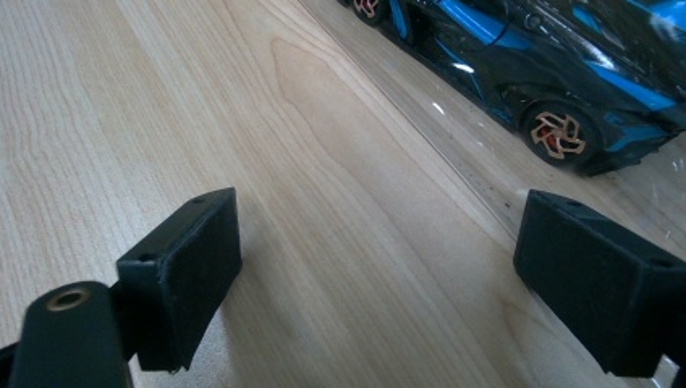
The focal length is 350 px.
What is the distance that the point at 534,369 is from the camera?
9.0 cm

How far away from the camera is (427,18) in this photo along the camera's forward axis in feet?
0.42

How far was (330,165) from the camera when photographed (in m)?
0.12

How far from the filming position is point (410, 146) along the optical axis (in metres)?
0.12

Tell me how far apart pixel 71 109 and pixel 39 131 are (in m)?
0.01

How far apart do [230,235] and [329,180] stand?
0.04 meters

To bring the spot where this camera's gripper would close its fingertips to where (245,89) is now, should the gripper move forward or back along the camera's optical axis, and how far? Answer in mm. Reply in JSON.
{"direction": "forward", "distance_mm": 22}

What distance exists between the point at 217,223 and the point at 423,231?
6.0 cm

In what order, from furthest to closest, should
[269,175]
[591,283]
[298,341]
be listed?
[269,175] > [298,341] > [591,283]

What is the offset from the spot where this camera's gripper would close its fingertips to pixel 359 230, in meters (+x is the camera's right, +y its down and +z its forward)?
(-0.003, 0.005, -0.005)

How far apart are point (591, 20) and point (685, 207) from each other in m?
0.07

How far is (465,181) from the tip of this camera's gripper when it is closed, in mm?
33

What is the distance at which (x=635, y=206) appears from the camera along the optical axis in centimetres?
11.1

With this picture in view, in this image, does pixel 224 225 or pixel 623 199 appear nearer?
pixel 224 225

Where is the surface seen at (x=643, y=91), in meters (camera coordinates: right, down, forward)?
(0.081, -0.028, 0.094)

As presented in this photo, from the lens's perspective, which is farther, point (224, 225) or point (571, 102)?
point (571, 102)

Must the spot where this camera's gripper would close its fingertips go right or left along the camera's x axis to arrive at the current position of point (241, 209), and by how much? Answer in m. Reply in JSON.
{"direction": "left", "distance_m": 0.041}

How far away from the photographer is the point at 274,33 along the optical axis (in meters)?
0.15

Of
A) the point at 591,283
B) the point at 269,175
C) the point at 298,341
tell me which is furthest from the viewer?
the point at 269,175

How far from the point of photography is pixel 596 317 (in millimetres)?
66

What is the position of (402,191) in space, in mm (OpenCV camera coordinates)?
(19, -1, 114)

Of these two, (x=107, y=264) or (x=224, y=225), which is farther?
(x=107, y=264)

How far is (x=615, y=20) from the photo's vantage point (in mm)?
99

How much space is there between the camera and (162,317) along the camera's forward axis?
0.06 meters

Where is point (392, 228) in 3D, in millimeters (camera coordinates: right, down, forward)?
(15, 11, 108)

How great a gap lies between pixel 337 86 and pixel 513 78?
61 mm
